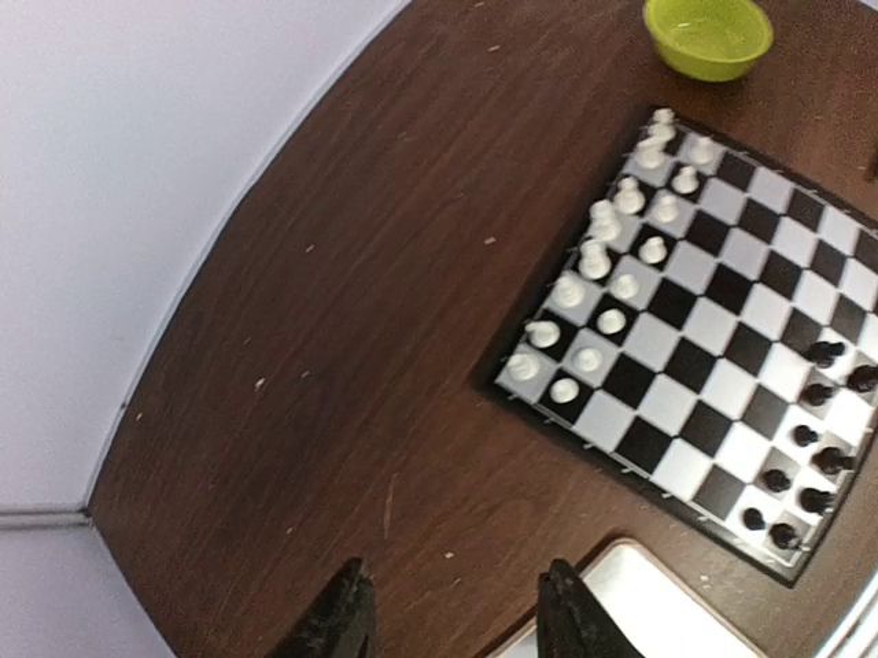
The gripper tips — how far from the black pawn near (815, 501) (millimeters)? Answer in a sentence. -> The distance from the fingertips to the black pawn near (815, 501) is 283 mm.
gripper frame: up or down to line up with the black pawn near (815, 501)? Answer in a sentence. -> In the gripper frame, the vertical direction toward the black pawn near (815, 501) is down.
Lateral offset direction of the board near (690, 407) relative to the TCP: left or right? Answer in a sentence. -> To center on the board near (690, 407), the arm must translate right.
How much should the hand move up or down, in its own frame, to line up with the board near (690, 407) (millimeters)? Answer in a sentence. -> The up/down move of the end effector in its own frame that lines it up with the board near (690, 407) is 70 mm down.
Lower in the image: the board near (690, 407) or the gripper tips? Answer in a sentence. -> In the image, the gripper tips appear lower than the board near (690, 407).
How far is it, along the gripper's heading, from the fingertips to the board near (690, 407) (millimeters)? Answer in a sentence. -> Ignoring sideways offset, the board near (690, 407) is ahead of the fingertips along the approach axis by 177 mm.
